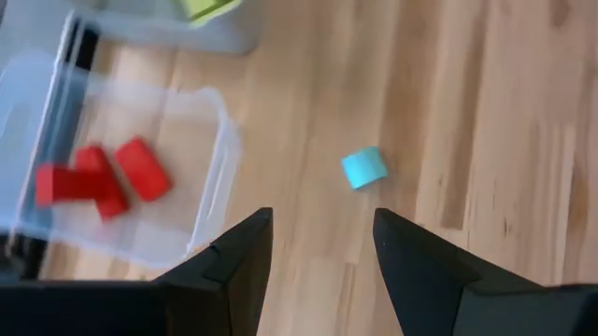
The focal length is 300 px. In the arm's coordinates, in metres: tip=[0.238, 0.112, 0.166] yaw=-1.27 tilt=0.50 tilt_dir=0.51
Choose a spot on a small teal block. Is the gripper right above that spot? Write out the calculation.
Small teal block: pixel (364, 166)
Where the gripper would land: (334, 216)
Gap right in the picture: about 0.029 m
Gap up in the picture: about 0.046 m
Picture right, in the arm's axes = (cos(yaw), sin(yaw)) = (cos(-1.27), sin(-1.27)) = (0.296, -0.955)
Picture up, in the arm's axes = (-sin(yaw), cos(yaw)) = (0.955, 0.296)
Move = gap right * picture right + gap up * picture up = 0.029 * (0.296, -0.955) + 0.046 * (0.955, 0.296) = (0.053, -0.014) m
Goal = tip + move = (0.238, 0.112) + (0.053, -0.014) = (0.291, 0.098) m
Distance to move = sqrt(0.053^2 + (-0.014)^2) = 0.055 m
Lined up (within 0.02 m)? 0.055 >= 0.02, so no
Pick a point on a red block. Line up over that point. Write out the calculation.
Red block: pixel (148, 177)
Where the gripper would land: (334, 216)
Gap right in the picture: about -0.178 m
Gap up in the picture: about 0.037 m
Picture right, in the arm's axes = (cos(yaw), sin(yaw)) = (cos(-1.27), sin(-1.27)) = (0.296, -0.955)
Picture up, in the arm's axes = (-sin(yaw), cos(yaw)) = (0.955, 0.296)
Move = gap right * picture right + gap up * picture up = -0.178 * (0.296, -0.955) + 0.037 * (0.955, 0.296) = (-0.017, 0.181) m
Goal = tip + move = (0.238, 0.112) + (-0.017, 0.181) = (0.221, 0.293) m
Distance to move = sqrt((-0.017)^2 + 0.181^2) = 0.182 m
Lined up before the move (within 0.02 m)? 0.182 >= 0.02, so no
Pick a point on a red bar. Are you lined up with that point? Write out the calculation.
Red bar: pixel (63, 185)
Where the gripper would land: (334, 216)
Gap right in the picture: about -0.219 m
Gap up in the picture: about 0.026 m
Picture right, in the arm's axes = (cos(yaw), sin(yaw)) = (cos(-1.27), sin(-1.27)) = (0.296, -0.955)
Picture up, in the arm's axes = (-sin(yaw), cos(yaw)) = (0.955, 0.296)
Move = gap right * picture right + gap up * picture up = -0.219 * (0.296, -0.955) + 0.026 * (0.955, 0.296) = (-0.040, 0.217) m
Goal = tip + move = (0.238, 0.112) + (-0.040, 0.217) = (0.198, 0.329) m
Distance to move = sqrt((-0.040)^2 + 0.217^2) = 0.221 m
Lined up (within 0.02 m)? 0.221 >= 0.02, so no
